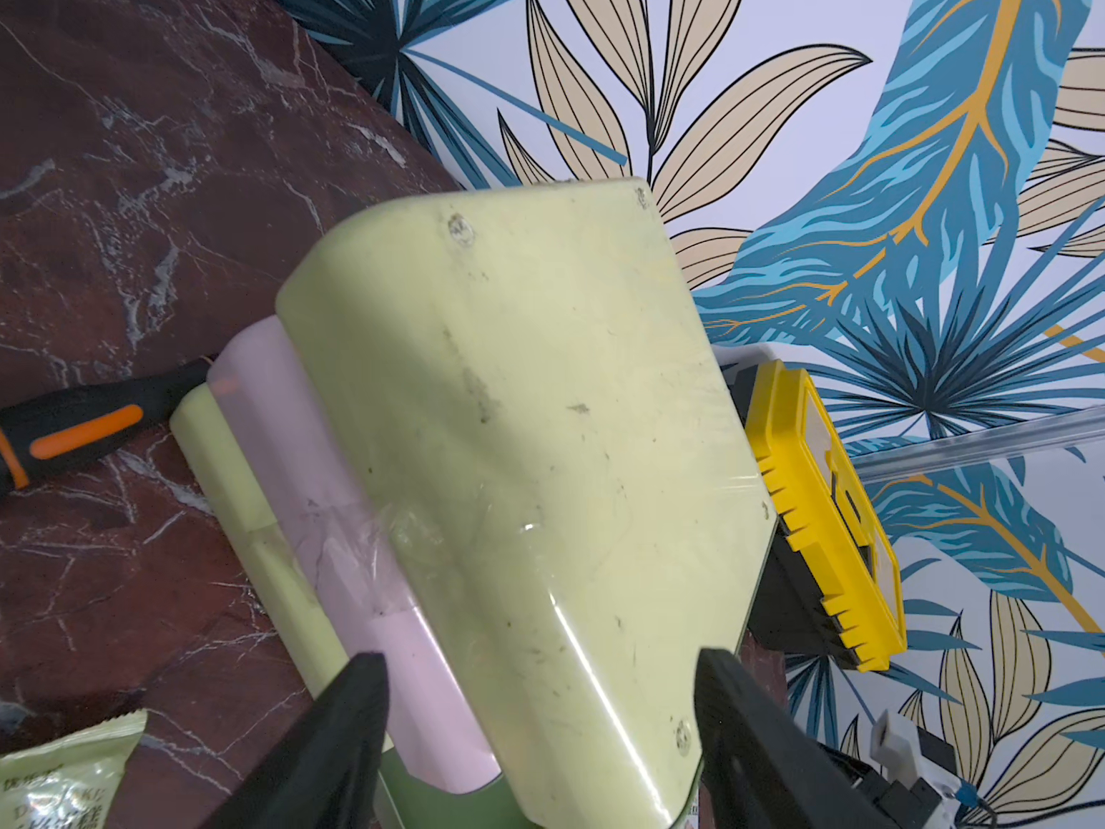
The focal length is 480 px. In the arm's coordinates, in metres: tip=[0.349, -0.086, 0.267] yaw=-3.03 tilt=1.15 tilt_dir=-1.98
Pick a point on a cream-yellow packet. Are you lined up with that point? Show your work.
Cream-yellow packet: pixel (48, 785)
Going straight down, the gripper lands at: (181, 655)
Gap right in the image ≈ -0.038 m
Gap up in the image ≈ -0.044 m
Image right, in the arm's axes = (cos(yaw), sin(yaw)) = (cos(-3.03), sin(-3.03)) = (-0.994, -0.111)
Image up, in the arm's axes = (-sin(yaw), cos(yaw)) = (0.111, -0.994)
Move = gap right × image right + gap up × image up = -0.038 × (-0.994, -0.111) + (-0.044) × (0.111, -0.994) = (0.033, 0.048) m
Goal = tip + move = (0.349, -0.086) + (0.033, 0.048) = (0.382, -0.038) m
Distance to move = √(0.033² + 0.048²) = 0.058 m
Lined up (within 0.02 m)? 0.058 ≥ 0.02, so no
